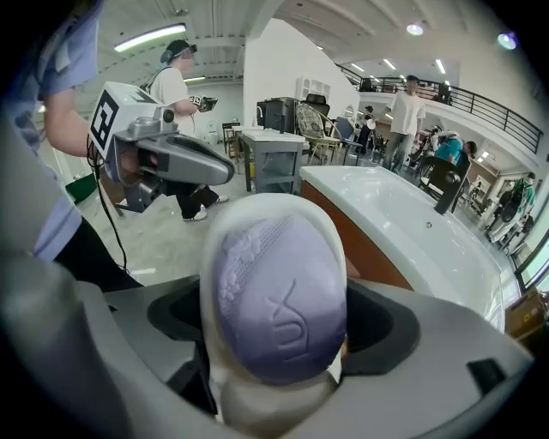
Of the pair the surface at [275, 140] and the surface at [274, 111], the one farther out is the surface at [274, 111].
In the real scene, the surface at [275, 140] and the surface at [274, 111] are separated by 195.1 cm, point to point.
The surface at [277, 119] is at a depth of 219.5 cm.
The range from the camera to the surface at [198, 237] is 115.6 cm.
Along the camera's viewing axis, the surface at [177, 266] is 90.5 cm out.
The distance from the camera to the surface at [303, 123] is 106.1 cm.
